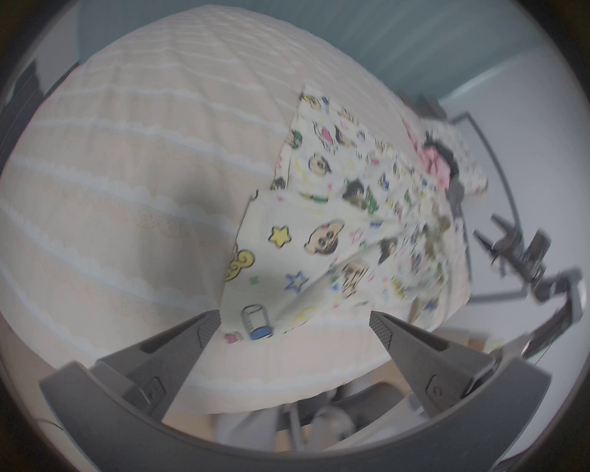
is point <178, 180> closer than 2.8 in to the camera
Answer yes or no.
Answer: No
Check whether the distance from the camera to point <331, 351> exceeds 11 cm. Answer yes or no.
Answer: Yes
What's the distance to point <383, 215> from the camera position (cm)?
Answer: 27
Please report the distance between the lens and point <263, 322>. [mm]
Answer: 142
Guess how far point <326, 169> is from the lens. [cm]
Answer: 22
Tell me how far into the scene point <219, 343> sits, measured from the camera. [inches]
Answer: 5
